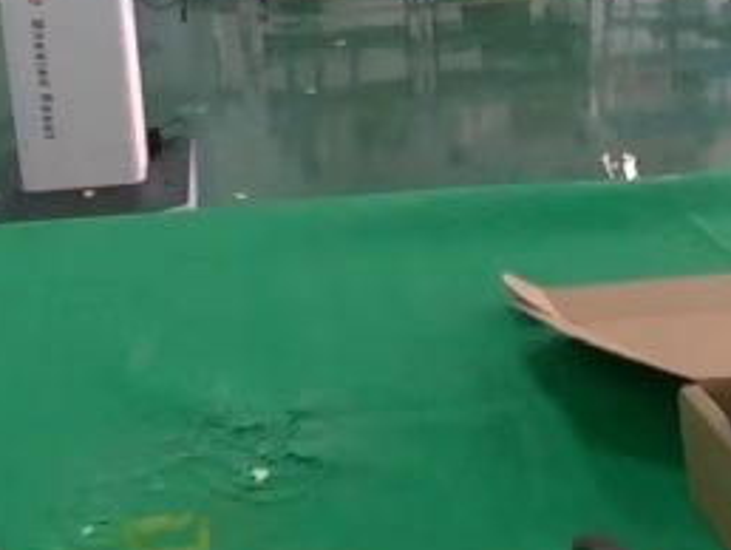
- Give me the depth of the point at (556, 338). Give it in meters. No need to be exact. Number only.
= 0.71
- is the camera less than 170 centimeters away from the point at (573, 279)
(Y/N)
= Y
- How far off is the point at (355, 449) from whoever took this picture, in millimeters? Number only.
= 593
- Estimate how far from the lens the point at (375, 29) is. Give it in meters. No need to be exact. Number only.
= 4.88
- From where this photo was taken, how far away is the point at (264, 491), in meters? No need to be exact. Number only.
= 0.56
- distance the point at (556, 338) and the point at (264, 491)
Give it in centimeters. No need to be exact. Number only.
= 24
